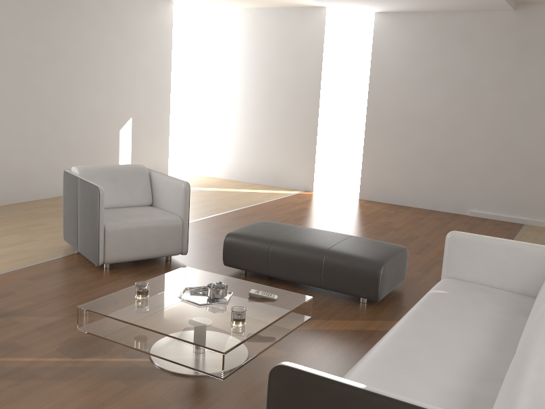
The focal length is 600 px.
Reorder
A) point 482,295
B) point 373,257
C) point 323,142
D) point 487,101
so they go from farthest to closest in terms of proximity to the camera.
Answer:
point 323,142
point 487,101
point 373,257
point 482,295

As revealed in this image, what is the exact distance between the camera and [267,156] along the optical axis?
29.4ft

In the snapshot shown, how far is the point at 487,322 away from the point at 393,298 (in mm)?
1403

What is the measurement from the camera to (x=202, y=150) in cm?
953

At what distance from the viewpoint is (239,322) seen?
9.56 feet

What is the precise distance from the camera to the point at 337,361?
330 cm

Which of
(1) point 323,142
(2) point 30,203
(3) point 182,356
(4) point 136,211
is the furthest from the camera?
(1) point 323,142

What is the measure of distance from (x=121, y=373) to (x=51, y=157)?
4684mm

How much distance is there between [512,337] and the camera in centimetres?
282

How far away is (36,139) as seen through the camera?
6.84 m

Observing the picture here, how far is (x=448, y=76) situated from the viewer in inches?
296

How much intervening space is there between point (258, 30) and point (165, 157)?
233 centimetres

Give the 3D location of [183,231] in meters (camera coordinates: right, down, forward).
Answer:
(-0.73, 0.22, 4.87)

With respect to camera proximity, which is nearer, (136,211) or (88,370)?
(88,370)

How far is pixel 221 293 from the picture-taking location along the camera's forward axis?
3.24 m

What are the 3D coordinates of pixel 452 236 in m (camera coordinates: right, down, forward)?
(1.08, 0.19, 3.63)

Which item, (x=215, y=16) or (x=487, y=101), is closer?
(x=487, y=101)

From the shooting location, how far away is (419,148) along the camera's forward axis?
25.7 feet

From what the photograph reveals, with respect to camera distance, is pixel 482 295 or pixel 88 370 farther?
pixel 482 295

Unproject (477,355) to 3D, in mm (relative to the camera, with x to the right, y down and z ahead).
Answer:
(880, 645, 2591)

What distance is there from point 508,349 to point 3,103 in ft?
18.6

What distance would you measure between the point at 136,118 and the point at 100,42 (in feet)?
3.88

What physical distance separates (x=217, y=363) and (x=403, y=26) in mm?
6099
